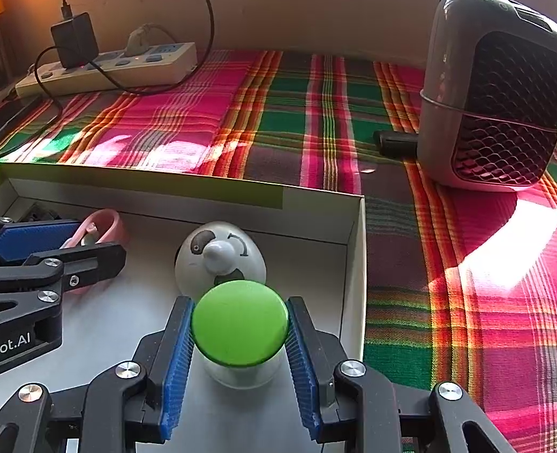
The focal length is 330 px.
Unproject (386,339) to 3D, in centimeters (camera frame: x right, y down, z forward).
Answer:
(5.1, 5.1, 13.9)

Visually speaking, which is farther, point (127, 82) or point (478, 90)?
point (127, 82)

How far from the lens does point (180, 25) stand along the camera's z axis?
0.37 meters

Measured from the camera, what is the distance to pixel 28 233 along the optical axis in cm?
12.9

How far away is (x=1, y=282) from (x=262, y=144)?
7.38 inches

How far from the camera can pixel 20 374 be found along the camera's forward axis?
11.2cm

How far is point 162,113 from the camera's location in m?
0.27

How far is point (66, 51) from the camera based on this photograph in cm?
30.3

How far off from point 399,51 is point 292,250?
33.7 centimetres

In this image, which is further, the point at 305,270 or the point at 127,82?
the point at 127,82

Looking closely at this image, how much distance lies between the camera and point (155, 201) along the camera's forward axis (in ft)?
0.56

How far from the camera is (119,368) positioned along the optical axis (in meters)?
0.07

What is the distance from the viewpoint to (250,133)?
0.24m

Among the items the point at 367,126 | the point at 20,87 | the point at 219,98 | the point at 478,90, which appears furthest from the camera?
the point at 20,87

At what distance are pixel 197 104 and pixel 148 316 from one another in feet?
0.68

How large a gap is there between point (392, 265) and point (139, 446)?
0.15 metres

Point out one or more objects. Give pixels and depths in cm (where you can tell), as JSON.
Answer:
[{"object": "grey heater", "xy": [498, 90], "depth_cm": 14.5}, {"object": "green-lidded jar", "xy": [240, 326], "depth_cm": 10.6}, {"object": "shallow white box", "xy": [354, 251]}, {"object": "white panda-faced dome", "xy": [220, 259], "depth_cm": 13.7}]

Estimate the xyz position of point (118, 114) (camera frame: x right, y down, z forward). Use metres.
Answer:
(-0.147, -0.105, 0.269)
